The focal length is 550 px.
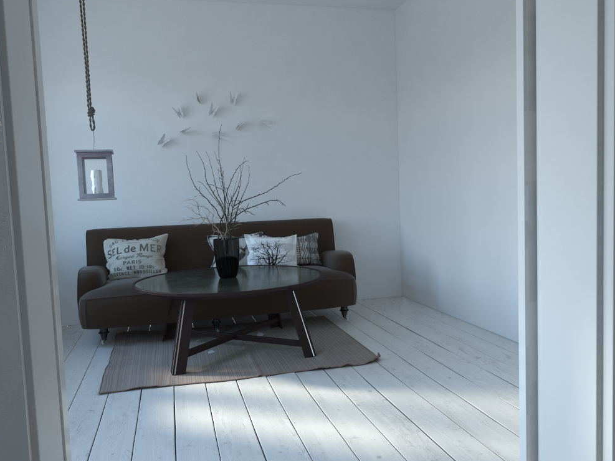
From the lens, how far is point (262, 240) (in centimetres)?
466

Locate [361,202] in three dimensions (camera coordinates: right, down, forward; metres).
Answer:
(0.53, -0.28, 5.41)

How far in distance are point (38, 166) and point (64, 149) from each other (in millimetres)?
3859

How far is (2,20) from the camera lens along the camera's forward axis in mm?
1013

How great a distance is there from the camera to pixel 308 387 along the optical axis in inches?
118

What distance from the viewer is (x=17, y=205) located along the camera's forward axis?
1.03 meters

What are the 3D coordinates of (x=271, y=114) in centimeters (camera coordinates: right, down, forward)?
(-33, -107, 516)

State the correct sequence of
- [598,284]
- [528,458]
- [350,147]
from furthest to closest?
[350,147] → [528,458] → [598,284]

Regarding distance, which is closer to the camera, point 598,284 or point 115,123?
point 598,284

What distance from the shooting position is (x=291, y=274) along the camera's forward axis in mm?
3873

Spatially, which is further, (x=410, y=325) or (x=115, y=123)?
(x=115, y=123)

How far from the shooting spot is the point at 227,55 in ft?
16.5

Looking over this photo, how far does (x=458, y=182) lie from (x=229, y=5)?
2.59 metres

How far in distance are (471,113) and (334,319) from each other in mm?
1969

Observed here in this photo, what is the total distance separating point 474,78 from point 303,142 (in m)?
1.74

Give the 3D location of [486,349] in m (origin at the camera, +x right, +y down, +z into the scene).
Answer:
(1.17, 0.78, 3.58)

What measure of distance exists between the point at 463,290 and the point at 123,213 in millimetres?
2976

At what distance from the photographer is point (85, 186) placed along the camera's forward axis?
11.5 ft

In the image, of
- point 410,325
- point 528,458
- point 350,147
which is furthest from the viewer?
point 350,147

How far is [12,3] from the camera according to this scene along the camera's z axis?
1.07 meters

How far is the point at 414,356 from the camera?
11.5 ft

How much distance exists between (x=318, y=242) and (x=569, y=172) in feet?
12.0

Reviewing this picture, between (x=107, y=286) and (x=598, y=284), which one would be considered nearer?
(x=598, y=284)
